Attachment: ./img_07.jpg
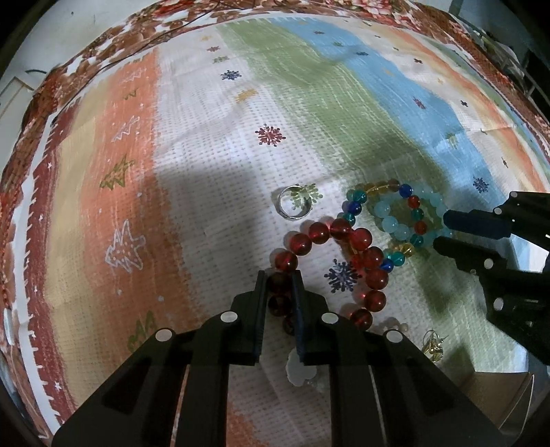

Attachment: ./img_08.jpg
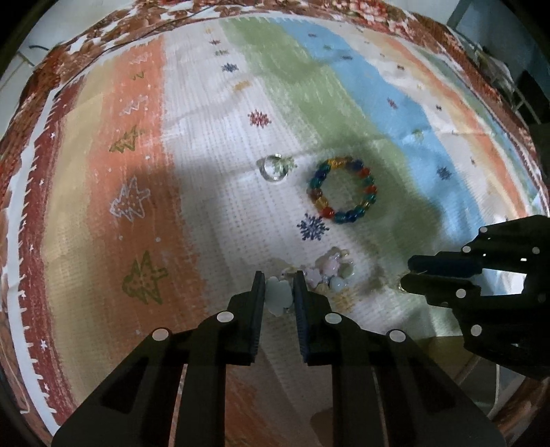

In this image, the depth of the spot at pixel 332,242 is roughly 155mm.
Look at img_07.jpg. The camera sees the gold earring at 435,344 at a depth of 102mm.
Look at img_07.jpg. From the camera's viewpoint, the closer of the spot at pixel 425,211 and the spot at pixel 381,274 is the spot at pixel 381,274.
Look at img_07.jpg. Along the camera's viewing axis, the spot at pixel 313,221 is 131mm out.
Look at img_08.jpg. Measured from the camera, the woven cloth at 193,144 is 166mm away.
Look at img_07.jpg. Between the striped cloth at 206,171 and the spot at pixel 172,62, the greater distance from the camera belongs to the spot at pixel 172,62.
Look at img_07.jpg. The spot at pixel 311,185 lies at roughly 140mm from the camera.
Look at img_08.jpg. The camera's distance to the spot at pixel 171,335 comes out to 65mm.
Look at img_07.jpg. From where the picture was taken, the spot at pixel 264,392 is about 94mm away.
